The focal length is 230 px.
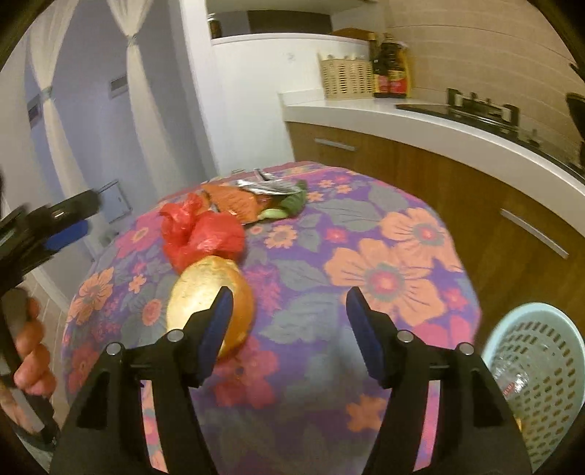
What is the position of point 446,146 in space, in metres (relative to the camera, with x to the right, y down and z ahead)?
(0.241, -0.142, 0.268)

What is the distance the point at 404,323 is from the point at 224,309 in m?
0.145

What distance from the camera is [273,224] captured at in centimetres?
30.1

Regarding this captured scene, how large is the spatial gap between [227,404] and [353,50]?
99.8 centimetres

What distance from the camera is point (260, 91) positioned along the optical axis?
0.553 metres

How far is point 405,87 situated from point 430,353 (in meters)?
0.957

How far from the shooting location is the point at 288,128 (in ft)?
2.152

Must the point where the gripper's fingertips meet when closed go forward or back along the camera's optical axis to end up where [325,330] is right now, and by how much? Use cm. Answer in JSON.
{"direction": "forward", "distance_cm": 4.4}

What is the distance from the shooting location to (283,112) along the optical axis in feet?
2.036

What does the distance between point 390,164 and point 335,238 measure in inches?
10.11

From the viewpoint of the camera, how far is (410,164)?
36.2cm

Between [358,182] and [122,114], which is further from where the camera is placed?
[122,114]

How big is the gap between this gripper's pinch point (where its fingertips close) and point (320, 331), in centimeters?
6.4

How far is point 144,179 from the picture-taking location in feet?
5.316

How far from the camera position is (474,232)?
0.956 ft

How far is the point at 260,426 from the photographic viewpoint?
0.381 ft

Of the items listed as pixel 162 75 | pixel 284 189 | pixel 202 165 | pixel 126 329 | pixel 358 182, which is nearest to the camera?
pixel 126 329

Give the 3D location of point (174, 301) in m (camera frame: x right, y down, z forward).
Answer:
(-0.108, 0.059, 0.182)

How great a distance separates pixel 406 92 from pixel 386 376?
0.982 meters

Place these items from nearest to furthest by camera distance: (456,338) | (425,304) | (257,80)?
1. (456,338)
2. (425,304)
3. (257,80)

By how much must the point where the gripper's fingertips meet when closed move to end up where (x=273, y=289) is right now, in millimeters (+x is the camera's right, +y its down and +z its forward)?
(-18, 14, 87)

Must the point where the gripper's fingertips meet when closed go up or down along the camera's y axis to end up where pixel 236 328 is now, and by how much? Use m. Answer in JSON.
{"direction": "down", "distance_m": 0.033}

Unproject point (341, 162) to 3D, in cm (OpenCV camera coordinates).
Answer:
(12.7, -18.8, 53.5)

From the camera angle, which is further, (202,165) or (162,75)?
(202,165)

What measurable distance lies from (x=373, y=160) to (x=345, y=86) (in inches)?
13.71

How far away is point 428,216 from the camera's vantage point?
25.8cm
